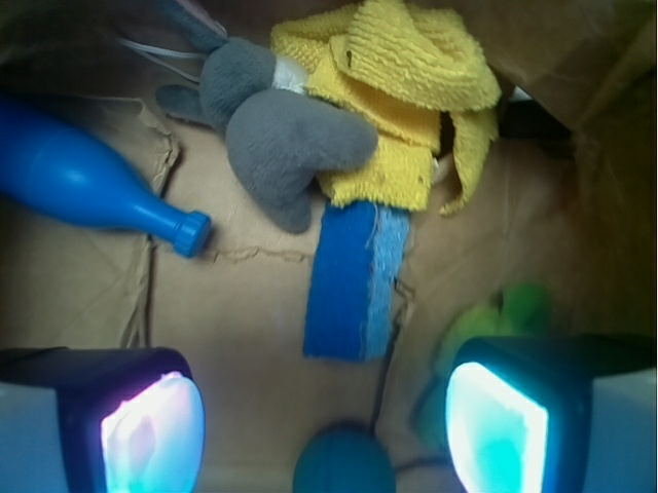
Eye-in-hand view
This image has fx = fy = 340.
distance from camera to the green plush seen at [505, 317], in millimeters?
about 131 millimeters
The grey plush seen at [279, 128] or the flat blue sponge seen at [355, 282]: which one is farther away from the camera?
the flat blue sponge
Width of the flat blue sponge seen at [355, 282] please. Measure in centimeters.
about 3.0 centimeters
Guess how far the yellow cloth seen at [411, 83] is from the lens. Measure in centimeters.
about 9.5 centimeters
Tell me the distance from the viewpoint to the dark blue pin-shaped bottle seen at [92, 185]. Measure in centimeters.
about 11.1 centimeters
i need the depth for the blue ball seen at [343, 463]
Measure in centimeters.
about 11.9 centimeters
